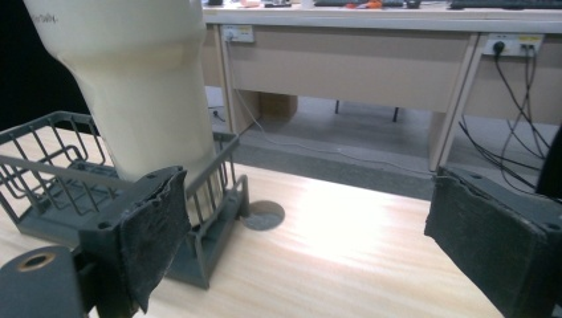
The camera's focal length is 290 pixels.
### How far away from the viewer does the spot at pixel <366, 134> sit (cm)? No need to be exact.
Looks like 192 cm.

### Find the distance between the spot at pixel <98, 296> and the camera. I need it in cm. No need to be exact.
I'd estimate 6 cm.

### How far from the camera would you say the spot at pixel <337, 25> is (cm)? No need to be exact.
130 cm.

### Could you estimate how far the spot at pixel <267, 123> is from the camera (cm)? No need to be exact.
It's roughly 208 cm from the lens.

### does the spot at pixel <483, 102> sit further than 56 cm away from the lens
yes

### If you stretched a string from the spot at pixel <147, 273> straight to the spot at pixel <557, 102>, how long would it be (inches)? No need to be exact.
Straight line: 63 in.

